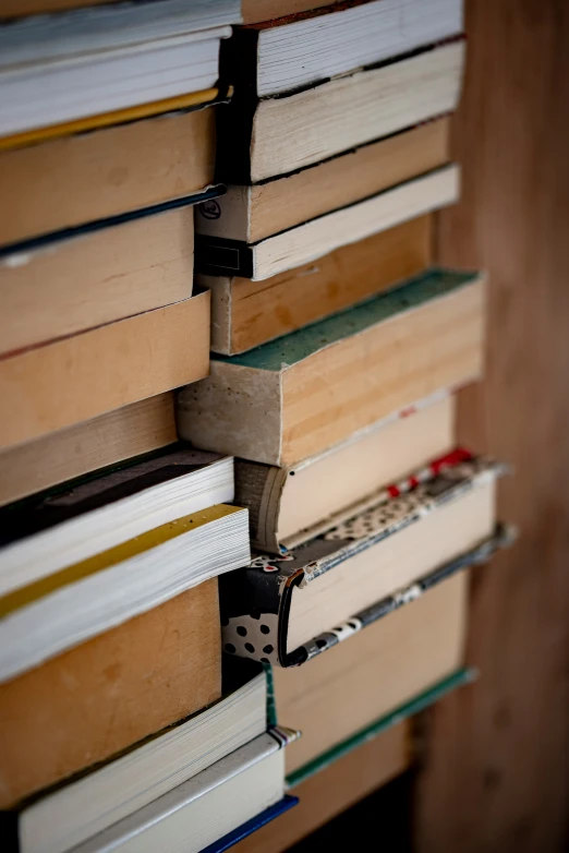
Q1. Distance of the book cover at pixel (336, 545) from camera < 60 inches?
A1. yes

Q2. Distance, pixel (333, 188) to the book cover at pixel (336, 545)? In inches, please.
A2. Measured point to point, pixel (333, 188) and the book cover at pixel (336, 545) are 5.7 inches apart.

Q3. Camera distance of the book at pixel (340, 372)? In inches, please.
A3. Judging by eye, the book at pixel (340, 372) is 28.0 inches from the camera.

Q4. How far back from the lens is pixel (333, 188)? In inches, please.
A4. From where the picture was taken, pixel (333, 188) is about 27.7 inches away.

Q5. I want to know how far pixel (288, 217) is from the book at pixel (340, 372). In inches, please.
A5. The Euclidean distance from pixel (288, 217) to the book at pixel (340, 372) measures 2.7 inches.

